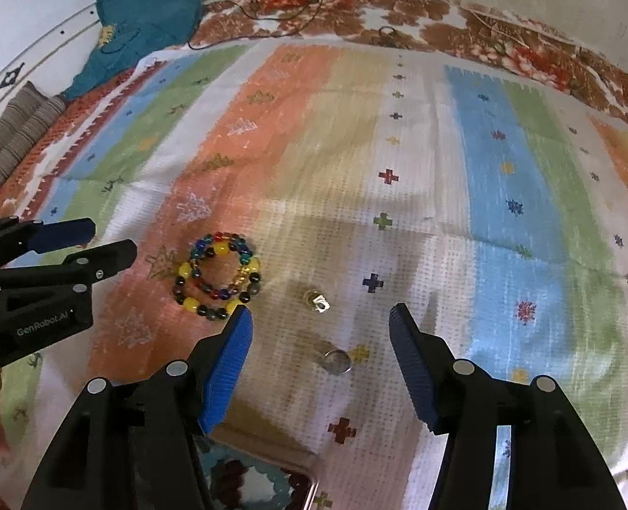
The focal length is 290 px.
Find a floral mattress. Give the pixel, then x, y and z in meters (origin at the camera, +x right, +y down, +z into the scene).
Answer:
[421,20], at (0.245, -0.545, 0.485)

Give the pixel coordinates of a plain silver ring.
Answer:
[335, 360]

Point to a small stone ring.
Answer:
(319, 301)

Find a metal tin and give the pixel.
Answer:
(310, 505)

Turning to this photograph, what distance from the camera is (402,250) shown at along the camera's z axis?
23.7cm

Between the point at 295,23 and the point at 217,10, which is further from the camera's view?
the point at 217,10

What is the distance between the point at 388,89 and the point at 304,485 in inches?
18.18

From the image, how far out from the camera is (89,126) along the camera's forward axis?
426 mm

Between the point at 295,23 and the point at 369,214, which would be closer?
the point at 369,214

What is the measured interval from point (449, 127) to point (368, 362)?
0.295 m

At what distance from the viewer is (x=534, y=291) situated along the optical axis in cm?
20.6

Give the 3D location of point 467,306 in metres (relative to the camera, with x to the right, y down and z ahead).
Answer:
(0.121, 0.042, 0.209)

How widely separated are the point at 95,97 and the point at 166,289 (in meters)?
0.638

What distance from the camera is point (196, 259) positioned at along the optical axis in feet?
0.827

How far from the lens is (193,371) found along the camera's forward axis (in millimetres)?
77

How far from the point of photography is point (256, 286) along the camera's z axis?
0.776 feet

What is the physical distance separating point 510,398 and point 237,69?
21.66 inches

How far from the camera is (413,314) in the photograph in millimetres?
211

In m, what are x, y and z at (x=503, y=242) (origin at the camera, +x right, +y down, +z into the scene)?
(0.176, -0.010, 0.232)

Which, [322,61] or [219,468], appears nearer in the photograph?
[219,468]

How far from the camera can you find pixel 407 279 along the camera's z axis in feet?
0.736
